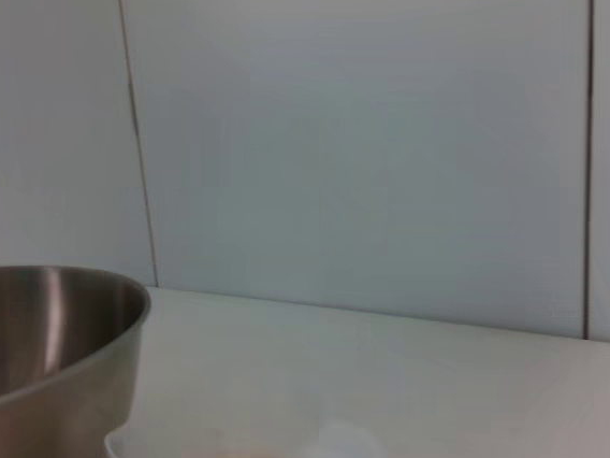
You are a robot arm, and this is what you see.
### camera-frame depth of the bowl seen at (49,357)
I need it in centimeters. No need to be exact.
36 cm

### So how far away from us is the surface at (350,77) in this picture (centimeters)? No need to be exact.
50 cm

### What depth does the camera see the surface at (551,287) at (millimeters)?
473 mm

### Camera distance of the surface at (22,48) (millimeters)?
676 mm

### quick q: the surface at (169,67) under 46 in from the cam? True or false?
true

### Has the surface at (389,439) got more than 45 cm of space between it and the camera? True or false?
false

